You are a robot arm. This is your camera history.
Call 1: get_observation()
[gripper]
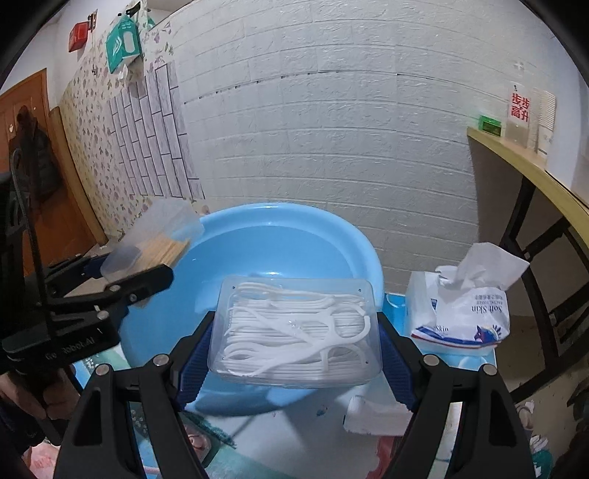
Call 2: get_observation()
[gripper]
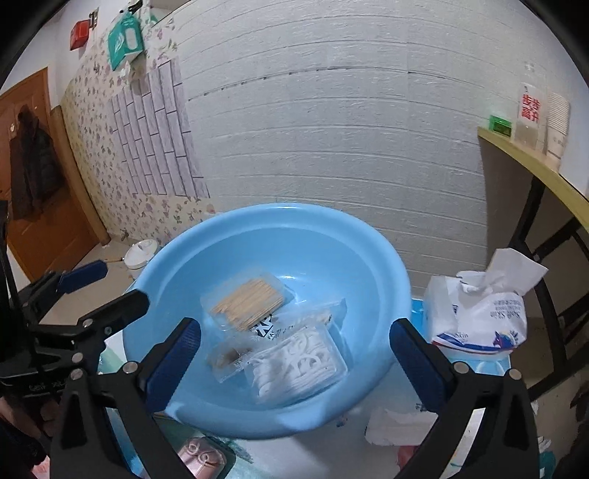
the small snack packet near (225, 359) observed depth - 20.3 cm
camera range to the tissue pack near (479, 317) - 16.8 cm
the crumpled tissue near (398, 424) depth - 14.5 cm
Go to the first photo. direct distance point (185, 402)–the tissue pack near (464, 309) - 24.9 cm
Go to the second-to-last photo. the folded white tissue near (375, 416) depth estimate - 15.9 cm
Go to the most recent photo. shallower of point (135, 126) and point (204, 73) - point (204, 73)
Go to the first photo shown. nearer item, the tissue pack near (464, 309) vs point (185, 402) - point (185, 402)
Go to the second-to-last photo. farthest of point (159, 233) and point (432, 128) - point (432, 128)
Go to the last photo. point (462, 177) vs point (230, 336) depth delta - 22.4 cm
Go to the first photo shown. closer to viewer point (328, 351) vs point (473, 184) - point (328, 351)
